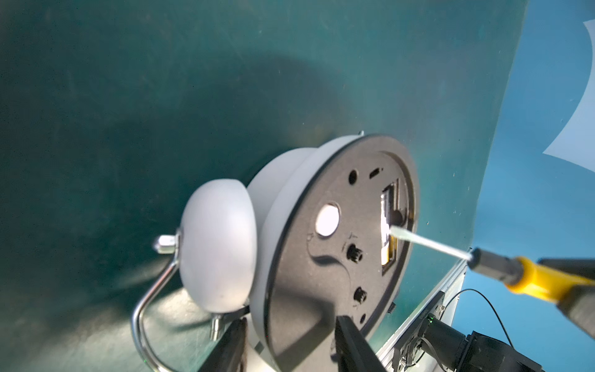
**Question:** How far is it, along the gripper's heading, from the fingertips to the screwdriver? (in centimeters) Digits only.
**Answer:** 1.5

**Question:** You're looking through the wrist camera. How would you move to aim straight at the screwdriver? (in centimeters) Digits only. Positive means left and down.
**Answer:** (-12.2, -0.7)

